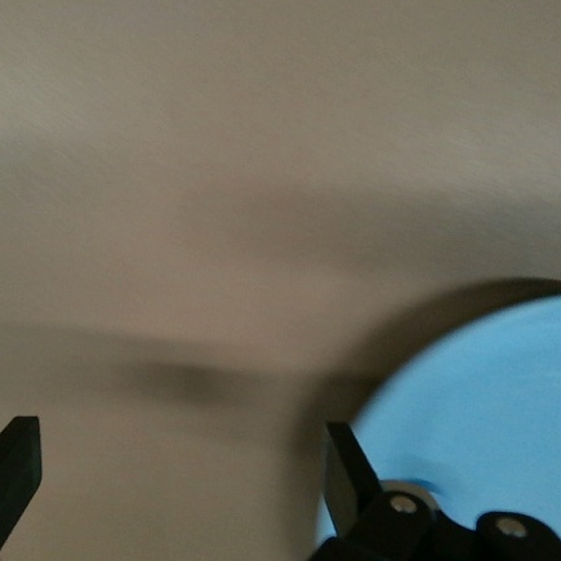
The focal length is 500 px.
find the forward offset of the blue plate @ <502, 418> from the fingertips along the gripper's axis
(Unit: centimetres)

About 4.0 cm

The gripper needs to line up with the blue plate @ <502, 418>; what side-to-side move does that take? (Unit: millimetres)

Right by 130 mm

